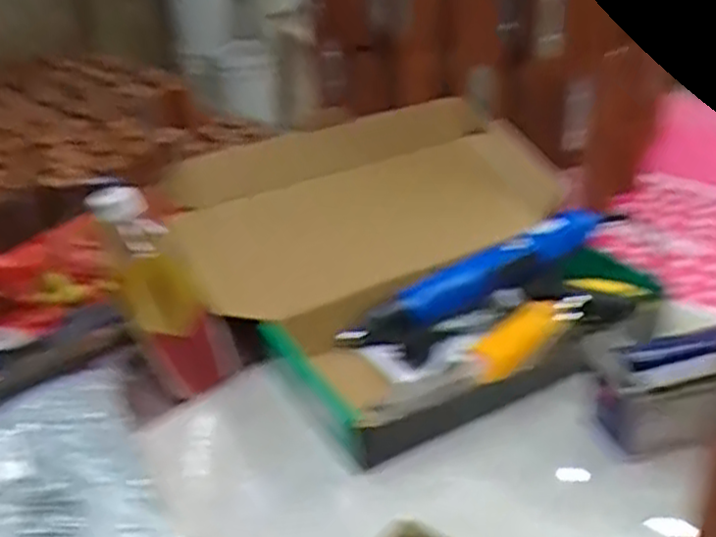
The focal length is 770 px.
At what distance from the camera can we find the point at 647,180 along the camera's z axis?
3.209 ft

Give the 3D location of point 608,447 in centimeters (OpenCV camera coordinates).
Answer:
(18.7, 13.4, 57.2)

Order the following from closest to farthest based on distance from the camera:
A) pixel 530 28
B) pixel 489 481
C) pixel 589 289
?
pixel 489 481 < pixel 589 289 < pixel 530 28

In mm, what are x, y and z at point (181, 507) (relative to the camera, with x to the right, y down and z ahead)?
(-118, 160, 514)

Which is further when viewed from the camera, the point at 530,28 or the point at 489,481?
the point at 530,28

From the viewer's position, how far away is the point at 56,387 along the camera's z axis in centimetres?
60.0

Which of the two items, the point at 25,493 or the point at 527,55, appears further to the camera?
the point at 527,55

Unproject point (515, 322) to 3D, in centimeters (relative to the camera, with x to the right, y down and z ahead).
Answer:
(12.9, 4.5, 62.6)

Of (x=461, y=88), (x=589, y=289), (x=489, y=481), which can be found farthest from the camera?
(x=461, y=88)

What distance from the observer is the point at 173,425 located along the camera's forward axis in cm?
60.7

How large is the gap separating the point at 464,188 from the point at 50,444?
0.48 metres

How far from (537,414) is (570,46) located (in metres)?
0.37

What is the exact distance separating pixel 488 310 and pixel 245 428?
9.71 inches

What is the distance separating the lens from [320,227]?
773 millimetres

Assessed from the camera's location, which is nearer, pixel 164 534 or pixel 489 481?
pixel 164 534

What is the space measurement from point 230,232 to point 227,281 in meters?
0.05

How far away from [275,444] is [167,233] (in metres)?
0.21

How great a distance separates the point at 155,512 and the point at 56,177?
1032 mm

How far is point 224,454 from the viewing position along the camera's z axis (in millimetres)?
570

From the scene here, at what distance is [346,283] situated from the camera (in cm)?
80.5

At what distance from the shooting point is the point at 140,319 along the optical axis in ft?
2.22

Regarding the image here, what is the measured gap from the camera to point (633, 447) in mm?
546

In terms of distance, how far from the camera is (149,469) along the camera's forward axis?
53.6 cm
